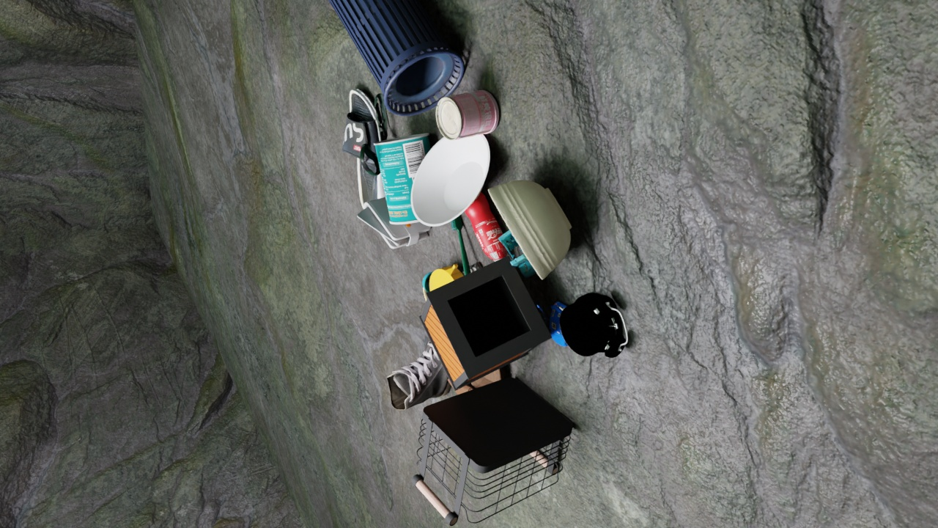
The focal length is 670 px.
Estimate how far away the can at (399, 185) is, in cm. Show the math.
Edge pixels: (400, 138), (416, 222)
True size parallel to the image plane ~ 15.3 cm
Size in the image = sqrt((416 - 400)**2 + (222 - 138)**2) = 86 px
Depth = focal length * true size / size in the image = 670 * 15.3 / 86 = 119.2 cm
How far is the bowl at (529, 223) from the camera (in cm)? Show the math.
Edge pixels: (526, 180), (526, 276)
True size parallel to the image plane ~ 13.6 cm
Size in the image = 276 - 180 = 96 px
Depth = focal length * true size / size in the image = 670 * 13.6 / 96 = 94.9 cm
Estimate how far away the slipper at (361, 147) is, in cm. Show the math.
Edge pixels: (367, 92), (361, 205)
True size parallel to the image plane ~ 23.2 cm
Size in the image = sqrt((367 - 361)**2 + (205 - 92)**2) = 113 px
Depth = focal length * true size / size in the image = 670 * 23.2 / 113 = 137.6 cm
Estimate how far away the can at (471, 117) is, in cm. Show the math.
Edge pixels: (435, 120), (499, 110)
True size parallel to the image plane ~ 10.0 cm
Size in the image = sqrt((499 - 435)**2 + (120 - 110)**2) = 65 px
Depth = focal length * true size / size in the image = 670 * 10.0 / 65 = 103.1 cm
